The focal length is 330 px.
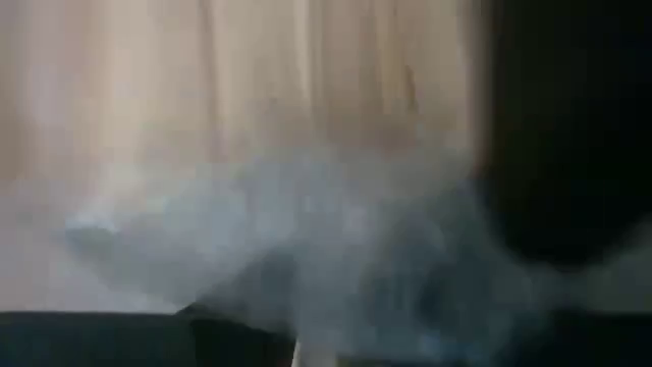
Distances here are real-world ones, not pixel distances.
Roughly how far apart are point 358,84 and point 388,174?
57 mm

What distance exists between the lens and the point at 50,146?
19.6 centimetres

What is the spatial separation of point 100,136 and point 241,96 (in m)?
0.088

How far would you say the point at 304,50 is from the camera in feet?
0.643

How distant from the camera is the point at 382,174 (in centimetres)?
18.2

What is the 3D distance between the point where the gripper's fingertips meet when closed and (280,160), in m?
0.095

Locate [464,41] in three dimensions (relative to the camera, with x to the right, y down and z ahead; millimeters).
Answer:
(79, -82, 189)

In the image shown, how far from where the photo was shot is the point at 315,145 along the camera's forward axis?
0.190 meters

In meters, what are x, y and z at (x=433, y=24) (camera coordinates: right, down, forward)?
(0.062, -0.093, 0.192)

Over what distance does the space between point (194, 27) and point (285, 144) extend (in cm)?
9.2

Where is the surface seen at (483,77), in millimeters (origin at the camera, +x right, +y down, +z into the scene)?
(89, -61, 187)

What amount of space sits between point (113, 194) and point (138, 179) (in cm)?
1.7

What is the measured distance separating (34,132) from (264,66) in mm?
144

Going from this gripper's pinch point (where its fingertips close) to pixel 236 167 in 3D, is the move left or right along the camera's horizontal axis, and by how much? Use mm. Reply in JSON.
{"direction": "left", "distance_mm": 63}

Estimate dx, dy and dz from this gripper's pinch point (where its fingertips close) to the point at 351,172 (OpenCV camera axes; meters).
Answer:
(0.003, -0.025, 0.075)

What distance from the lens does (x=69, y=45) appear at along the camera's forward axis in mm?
200

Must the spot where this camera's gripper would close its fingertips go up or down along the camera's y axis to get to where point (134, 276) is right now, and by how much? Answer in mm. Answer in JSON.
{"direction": "down", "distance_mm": 35}

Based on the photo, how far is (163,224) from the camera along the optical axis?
0.629 ft

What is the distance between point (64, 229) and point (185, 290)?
81 millimetres

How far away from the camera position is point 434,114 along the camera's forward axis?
187mm

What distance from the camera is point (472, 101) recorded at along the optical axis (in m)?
0.187

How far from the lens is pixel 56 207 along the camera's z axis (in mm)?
194
